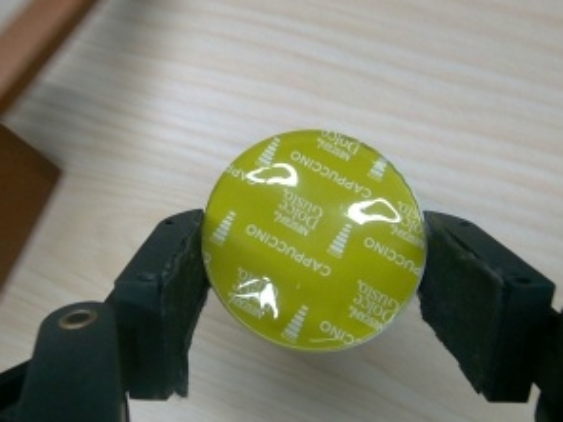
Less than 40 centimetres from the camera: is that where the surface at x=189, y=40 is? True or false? True.
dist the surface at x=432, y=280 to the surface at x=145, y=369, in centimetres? 6.0 centimetres.
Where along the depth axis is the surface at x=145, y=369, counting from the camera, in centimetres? 6.6 centimetres.
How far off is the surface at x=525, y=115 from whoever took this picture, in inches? 7.0 inches.
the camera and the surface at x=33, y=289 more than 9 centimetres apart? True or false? True.
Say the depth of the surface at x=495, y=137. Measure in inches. 6.9 inches.
